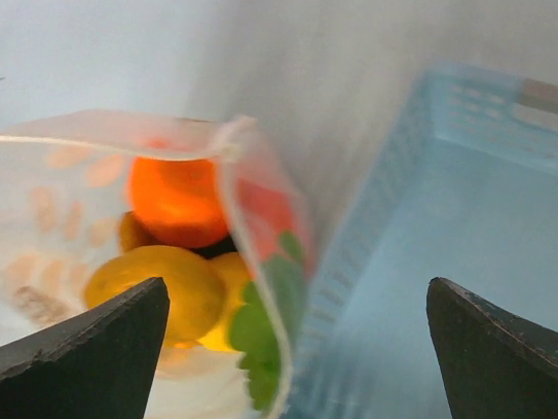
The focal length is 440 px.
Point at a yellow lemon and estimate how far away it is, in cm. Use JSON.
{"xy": [229, 266], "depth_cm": 28.6}
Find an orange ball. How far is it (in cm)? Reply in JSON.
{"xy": [172, 184], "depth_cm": 28.4}
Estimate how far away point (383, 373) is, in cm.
33.3
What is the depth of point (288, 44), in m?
0.45
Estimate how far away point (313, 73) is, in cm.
43.1
